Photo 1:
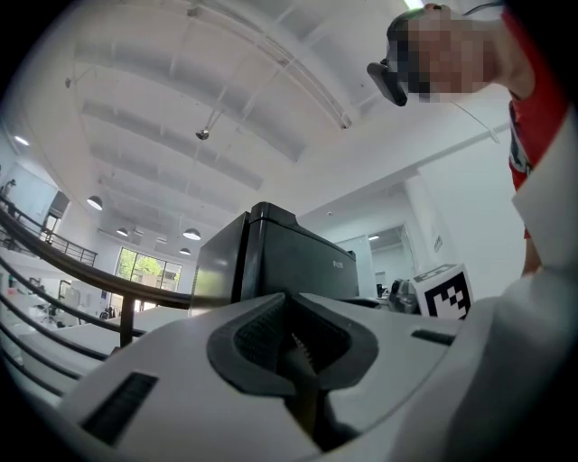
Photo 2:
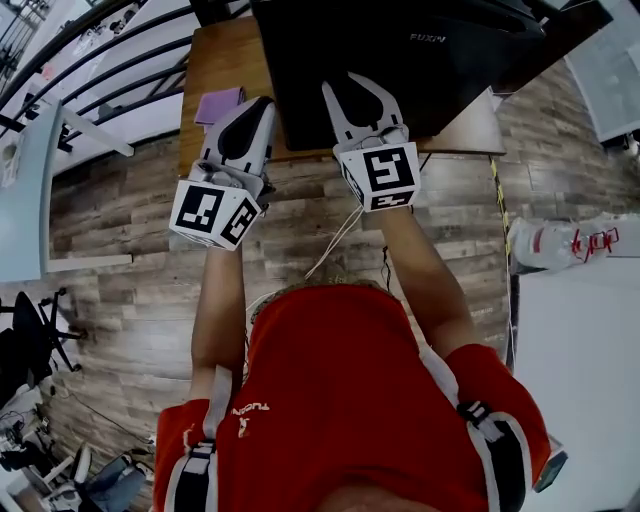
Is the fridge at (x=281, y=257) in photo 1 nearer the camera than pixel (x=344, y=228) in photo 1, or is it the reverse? the fridge at (x=281, y=257) in photo 1
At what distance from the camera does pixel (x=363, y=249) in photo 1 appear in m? about 3.22 m
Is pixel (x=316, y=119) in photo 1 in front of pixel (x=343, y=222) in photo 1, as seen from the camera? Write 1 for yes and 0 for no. 1
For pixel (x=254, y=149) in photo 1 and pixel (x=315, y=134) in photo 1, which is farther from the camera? pixel (x=254, y=149) in photo 1
